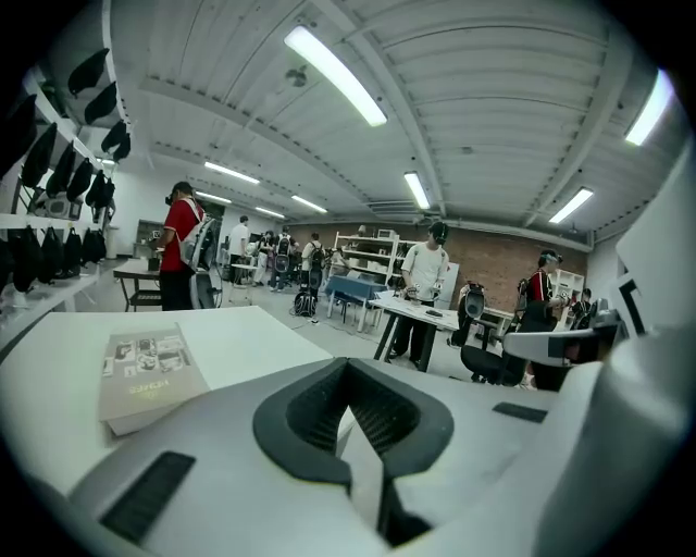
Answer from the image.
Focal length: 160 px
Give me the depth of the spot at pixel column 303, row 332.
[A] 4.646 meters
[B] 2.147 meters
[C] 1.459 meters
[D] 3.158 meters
[B] 2.147 meters
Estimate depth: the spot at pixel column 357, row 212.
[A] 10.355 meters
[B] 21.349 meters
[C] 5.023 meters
[C] 5.023 meters
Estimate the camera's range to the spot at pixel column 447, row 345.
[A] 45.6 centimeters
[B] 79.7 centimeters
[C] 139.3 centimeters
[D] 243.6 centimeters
[D] 243.6 centimeters
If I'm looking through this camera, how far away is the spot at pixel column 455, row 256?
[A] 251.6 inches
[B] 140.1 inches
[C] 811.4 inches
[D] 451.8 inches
[B] 140.1 inches
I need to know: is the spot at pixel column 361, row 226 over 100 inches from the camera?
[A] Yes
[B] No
[A] Yes
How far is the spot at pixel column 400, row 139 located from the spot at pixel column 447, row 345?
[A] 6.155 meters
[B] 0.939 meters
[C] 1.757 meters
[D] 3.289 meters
[D] 3.289 meters
